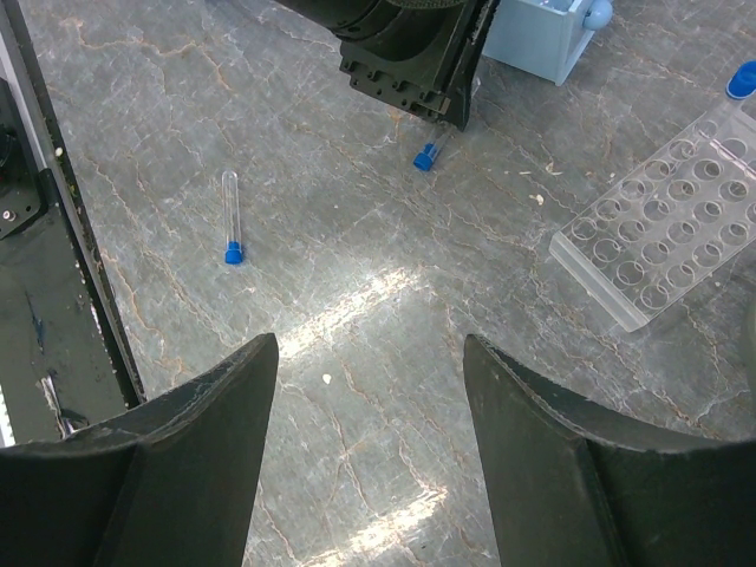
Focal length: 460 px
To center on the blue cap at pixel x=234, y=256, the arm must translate left.
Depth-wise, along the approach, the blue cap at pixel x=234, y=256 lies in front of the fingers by 7.2 inches.
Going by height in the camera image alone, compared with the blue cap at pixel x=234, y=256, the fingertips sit lower.
